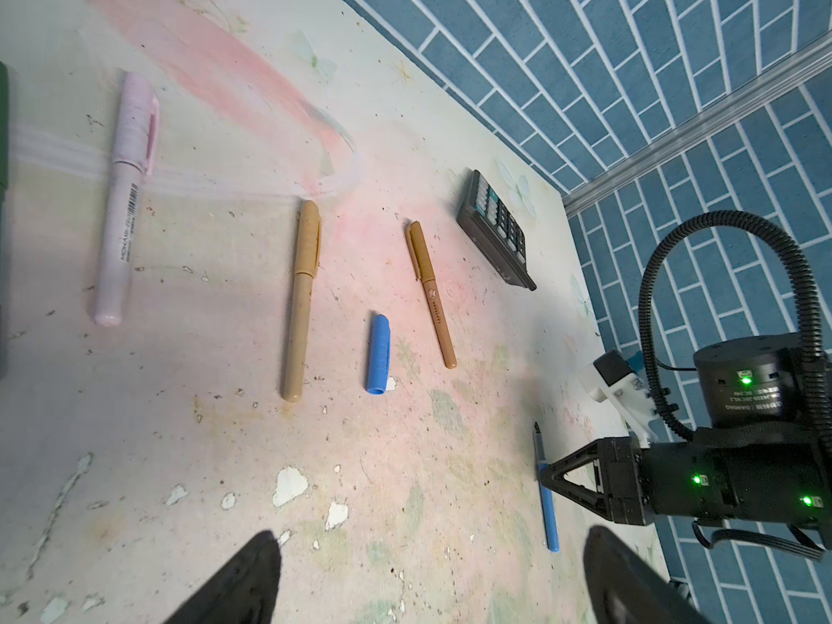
Which edge of the image, right or left, should be trimmed inward to remove the brown pen at pixel <433, 294> while keeping the tan pen at pixel <300, 302>? right
If a crop box centered on the brown pen at pixel <433, 294> were slid until it was centered on the tan pen at pixel <300, 302>, would it slide right or left? left
